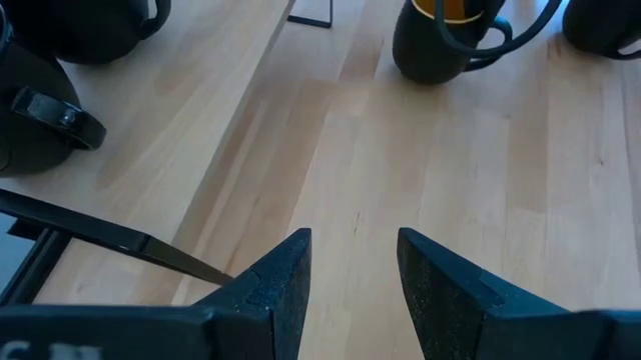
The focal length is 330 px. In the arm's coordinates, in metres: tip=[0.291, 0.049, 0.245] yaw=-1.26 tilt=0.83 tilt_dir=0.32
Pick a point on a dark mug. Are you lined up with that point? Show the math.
Dark mug: pixel (47, 128)
Going straight down, the gripper lands at: (338, 315)
Offset right in the picture ≈ -0.188 m
Offset up in the picture ≈ 0.093 m
Picture right, in the arm's axes = (cos(yaw), sin(yaw)) = (cos(-1.26), sin(-1.26)) = (0.306, -0.952)
Picture up, in the arm's axes = (-sin(yaw), cos(yaw)) = (0.952, 0.306)
Move = offset right × picture right + offset up × picture up = -0.188 × (0.306, -0.952) + 0.093 × (0.952, 0.306) = (0.031, 0.207) m
Goal = tip + move = (0.291, 0.049) + (0.031, 0.207) = (0.322, 0.256) m
Length of the move = √(0.031² + 0.207²) = 0.209 m
Lined up (within 0.02 m)? 0.209 ≥ 0.02, so no
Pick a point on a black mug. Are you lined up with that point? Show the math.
Black mug: pixel (90, 30)
Going straight down, the gripper lands at: (338, 315)
Offset right in the picture ≈ -0.185 m
Offset up in the picture ≈ 0.181 m
Picture right, in the arm's axes = (cos(yaw), sin(yaw)) = (cos(-1.26), sin(-1.26)) = (0.306, -0.952)
Picture up, in the arm's axes = (-sin(yaw), cos(yaw)) = (0.952, 0.306)
Move = offset right × picture right + offset up × picture up = -0.185 × (0.306, -0.952) + 0.181 × (0.952, 0.306) = (0.116, 0.232) m
Goal = tip + move = (0.291, 0.049) + (0.116, 0.232) = (0.407, 0.281) m
Length of the move = √(0.116² + 0.232²) = 0.259 m
Lined up (within 0.02 m)? 0.259 ≥ 0.02, so no
